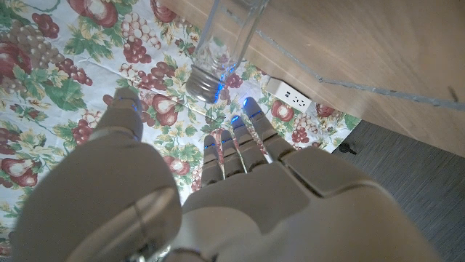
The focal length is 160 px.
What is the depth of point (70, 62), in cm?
39.1
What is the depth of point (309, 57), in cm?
21.4
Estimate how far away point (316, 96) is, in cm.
44.3
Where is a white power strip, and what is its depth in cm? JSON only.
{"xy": [278, 88], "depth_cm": 48.9}
